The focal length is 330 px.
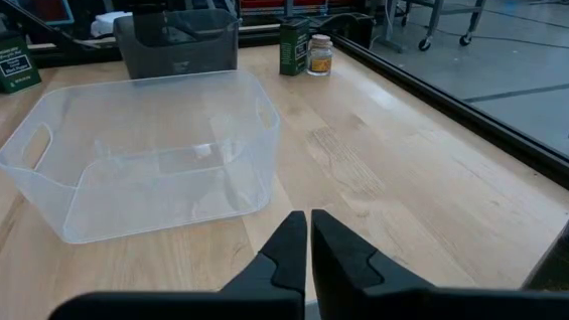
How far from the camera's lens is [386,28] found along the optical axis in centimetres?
371.8

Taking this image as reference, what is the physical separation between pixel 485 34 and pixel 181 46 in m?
4.486

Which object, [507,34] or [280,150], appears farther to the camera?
[507,34]

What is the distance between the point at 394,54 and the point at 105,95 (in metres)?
3.394

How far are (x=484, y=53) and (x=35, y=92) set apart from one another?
383.7cm

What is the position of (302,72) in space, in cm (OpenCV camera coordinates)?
(3.1, -15.0, 57.1)

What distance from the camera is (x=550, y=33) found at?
381.6cm

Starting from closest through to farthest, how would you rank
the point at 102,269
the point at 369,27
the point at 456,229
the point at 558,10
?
the point at 102,269 → the point at 456,229 → the point at 369,27 → the point at 558,10

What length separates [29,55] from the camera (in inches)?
20.04

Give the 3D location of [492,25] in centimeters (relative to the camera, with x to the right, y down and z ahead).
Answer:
(256.8, -165.7, 413.1)

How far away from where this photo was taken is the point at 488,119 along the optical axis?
1.295 feet

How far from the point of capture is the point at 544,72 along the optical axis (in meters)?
2.911

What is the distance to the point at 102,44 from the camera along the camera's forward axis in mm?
645

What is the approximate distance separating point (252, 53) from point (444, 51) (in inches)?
131.96

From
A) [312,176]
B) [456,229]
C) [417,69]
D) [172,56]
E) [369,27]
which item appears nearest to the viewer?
[456,229]

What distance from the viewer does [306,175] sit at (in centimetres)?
32.9

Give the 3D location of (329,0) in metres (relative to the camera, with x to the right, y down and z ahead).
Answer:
(0.604, -2.140, 4.449)

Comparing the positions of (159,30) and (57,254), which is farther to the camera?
(159,30)

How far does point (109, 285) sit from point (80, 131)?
17.9 cm

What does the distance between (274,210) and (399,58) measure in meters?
3.280

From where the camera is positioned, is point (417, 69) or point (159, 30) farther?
point (417, 69)

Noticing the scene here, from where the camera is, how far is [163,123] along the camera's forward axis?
355 mm

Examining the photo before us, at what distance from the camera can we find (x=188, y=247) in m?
0.250
